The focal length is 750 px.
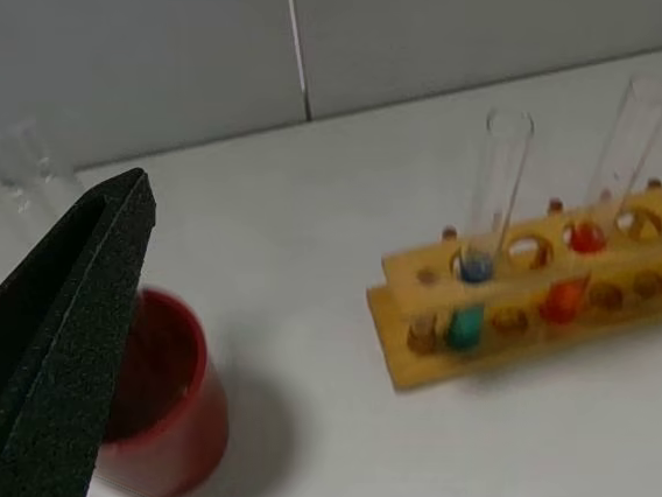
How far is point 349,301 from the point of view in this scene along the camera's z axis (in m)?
0.46

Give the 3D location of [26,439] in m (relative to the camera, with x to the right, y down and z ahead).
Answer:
(-0.032, 0.020, 0.082)

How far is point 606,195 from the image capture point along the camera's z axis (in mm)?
330

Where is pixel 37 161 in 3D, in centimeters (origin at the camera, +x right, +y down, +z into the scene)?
(-20.0, -6.0, 52.7)

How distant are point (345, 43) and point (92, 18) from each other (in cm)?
16.1

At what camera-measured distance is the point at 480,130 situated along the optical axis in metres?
0.54

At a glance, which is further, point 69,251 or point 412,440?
point 412,440

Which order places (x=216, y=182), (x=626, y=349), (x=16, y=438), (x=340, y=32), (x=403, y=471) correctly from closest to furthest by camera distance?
1. (x=16, y=438)
2. (x=403, y=471)
3. (x=626, y=349)
4. (x=340, y=32)
5. (x=216, y=182)

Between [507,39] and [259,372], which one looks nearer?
[259,372]

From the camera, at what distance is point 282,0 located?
0.47m

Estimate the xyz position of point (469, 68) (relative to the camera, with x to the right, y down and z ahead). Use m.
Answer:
(0.103, -0.134, 0.547)

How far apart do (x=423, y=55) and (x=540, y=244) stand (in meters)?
0.21

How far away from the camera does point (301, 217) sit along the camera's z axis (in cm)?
50.4

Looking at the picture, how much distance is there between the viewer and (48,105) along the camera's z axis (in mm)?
494

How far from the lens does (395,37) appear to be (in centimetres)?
50.8

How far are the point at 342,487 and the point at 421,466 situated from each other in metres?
0.04

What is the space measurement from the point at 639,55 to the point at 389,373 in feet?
1.10

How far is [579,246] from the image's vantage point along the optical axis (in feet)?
1.19

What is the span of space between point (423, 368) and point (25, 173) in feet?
1.02

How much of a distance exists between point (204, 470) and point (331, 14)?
0.29 meters

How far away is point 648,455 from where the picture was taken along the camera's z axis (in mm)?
392

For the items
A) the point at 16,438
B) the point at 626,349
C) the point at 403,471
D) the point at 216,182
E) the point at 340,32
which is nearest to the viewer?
the point at 16,438

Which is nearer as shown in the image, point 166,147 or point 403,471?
point 403,471
